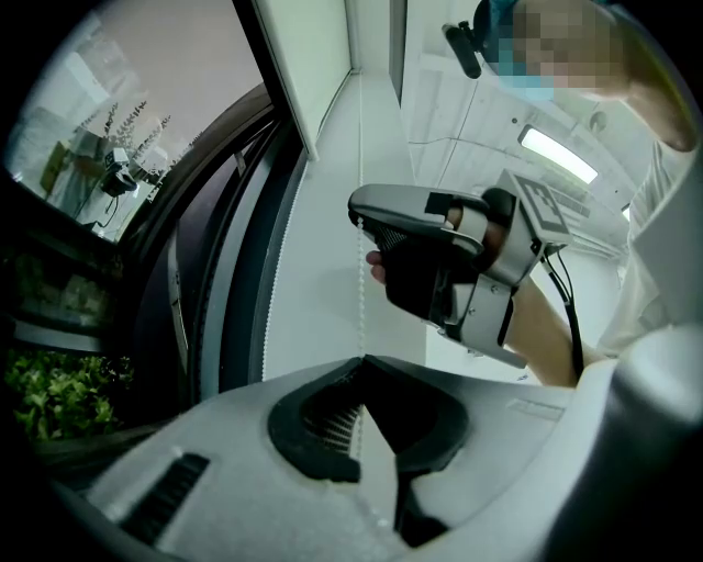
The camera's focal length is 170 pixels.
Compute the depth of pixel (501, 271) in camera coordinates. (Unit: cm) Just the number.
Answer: 8.1
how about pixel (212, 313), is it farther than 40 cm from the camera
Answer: No
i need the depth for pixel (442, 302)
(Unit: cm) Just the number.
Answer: 12.2
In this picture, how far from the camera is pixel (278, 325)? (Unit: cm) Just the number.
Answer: 23.0
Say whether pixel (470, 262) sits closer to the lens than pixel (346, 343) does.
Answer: Yes
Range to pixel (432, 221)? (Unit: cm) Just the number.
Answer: 9.5
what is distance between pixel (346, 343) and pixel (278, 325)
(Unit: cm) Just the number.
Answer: 10.5
